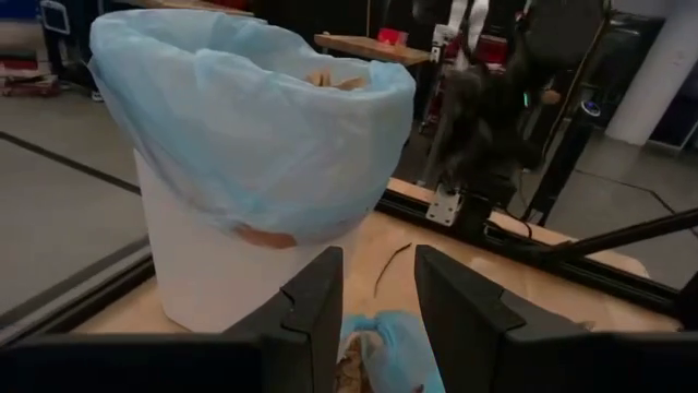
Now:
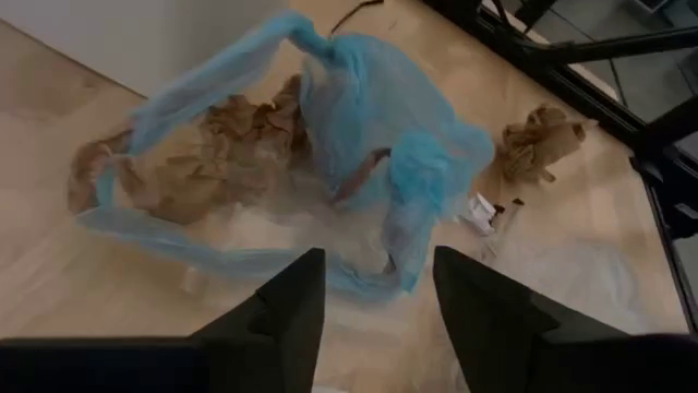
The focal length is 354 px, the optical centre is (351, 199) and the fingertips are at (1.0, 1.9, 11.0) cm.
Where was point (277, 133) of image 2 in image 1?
[350, 381]
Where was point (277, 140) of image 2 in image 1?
[351, 386]
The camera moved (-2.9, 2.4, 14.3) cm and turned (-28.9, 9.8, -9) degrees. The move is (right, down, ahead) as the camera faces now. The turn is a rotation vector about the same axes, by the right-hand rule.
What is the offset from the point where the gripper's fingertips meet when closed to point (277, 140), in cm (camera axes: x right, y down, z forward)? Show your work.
Match in image 1: (351, 386)
Lens distortion: small
Corrected for the turn = (351, 386) rotated by (28.9, -9.8, 9) degrees = (279, 188)
Disparity in y = 188 - 140 = 48 px
Pixels from centre = 188 - 199 = -11 px
Depth = (focal length × move down - pixels from centre × move ahead) / disparity = (354 × 2.4 - (-11) × 14.3) / 48 = (849.6 - (-157.3)) / 48 = 1006.9 / 48 = 21.0 cm
Right of the camera = (x - centre x) × depth / focal length = (277 - 351) × 21.0 / 354 = -4.4 cm
Down from the camera = (y - centre y) × depth / focal length = (140 - 199) × 21.0 / 354 = -3.5 cm
Offset = (right, down, depth) - fingertips = (-4.4, -3.5, 21.0) - (1.0, 1.9, 11.0) = (-5.4, -5.4, 10.0) cm
Would closing now pinch that exact spot? no
